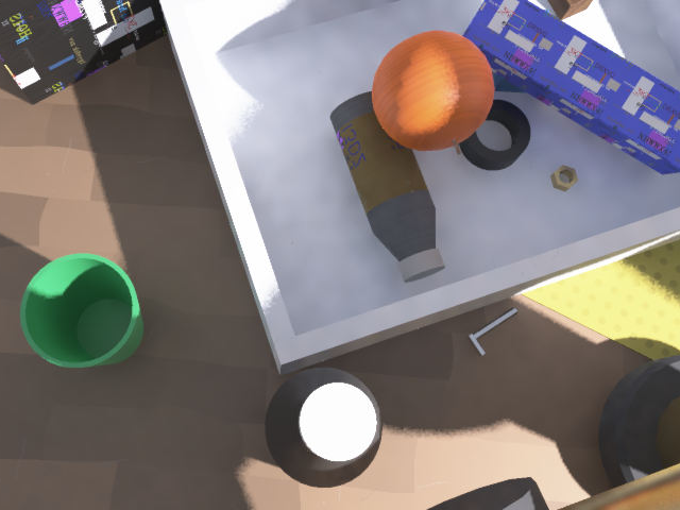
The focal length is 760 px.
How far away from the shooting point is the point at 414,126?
0.478m

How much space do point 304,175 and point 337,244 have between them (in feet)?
0.188

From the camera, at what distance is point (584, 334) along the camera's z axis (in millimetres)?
555

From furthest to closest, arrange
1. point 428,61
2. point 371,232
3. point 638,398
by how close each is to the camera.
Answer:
1. point 371,232
2. point 638,398
3. point 428,61

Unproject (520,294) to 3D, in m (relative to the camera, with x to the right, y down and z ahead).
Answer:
(0.130, 0.029, 0.558)

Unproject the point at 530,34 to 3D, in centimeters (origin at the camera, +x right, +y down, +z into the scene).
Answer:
(13.1, -15.1, 53.1)

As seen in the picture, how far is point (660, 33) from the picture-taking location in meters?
0.611

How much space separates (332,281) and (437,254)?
3.06 inches

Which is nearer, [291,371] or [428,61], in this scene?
[428,61]

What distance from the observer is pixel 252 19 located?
55.2 cm

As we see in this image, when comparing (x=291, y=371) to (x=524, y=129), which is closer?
(x=291, y=371)

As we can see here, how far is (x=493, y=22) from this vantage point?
532 millimetres

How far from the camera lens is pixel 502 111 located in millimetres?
566

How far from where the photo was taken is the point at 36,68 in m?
0.525

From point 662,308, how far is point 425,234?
0.617 feet

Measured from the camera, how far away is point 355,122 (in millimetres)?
528

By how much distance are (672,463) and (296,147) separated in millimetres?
328
